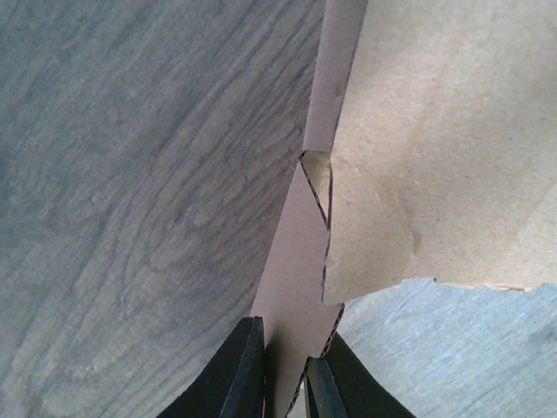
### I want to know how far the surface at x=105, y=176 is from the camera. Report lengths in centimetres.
23.1 cm

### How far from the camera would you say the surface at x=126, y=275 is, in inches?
9.4 in

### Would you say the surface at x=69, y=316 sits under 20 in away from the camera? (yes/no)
yes

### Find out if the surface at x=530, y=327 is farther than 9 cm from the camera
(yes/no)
yes

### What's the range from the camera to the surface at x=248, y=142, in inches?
8.4 in

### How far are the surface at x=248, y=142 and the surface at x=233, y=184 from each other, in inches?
1.1 in

